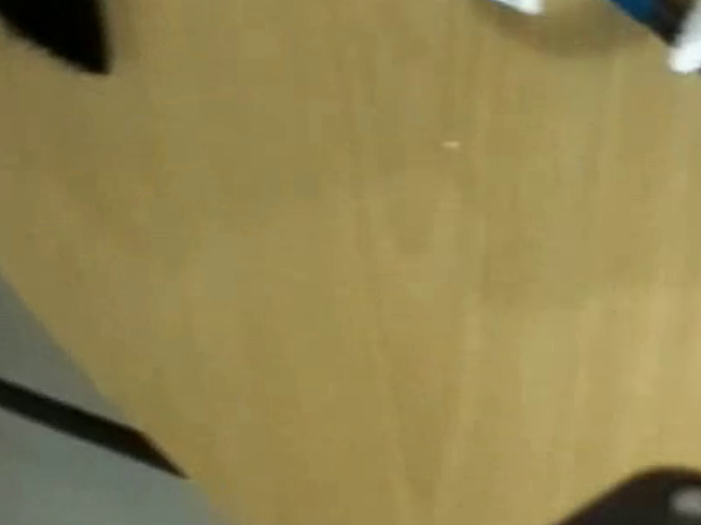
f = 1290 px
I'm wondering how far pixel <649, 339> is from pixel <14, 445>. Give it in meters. ~1.344m
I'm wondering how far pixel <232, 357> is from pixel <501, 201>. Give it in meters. ~0.225m
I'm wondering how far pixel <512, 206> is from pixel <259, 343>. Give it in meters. ~0.199m
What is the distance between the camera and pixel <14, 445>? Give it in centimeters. ~167.3cm
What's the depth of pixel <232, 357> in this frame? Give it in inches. ~24.9in
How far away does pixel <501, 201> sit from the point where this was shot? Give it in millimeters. ~443mm
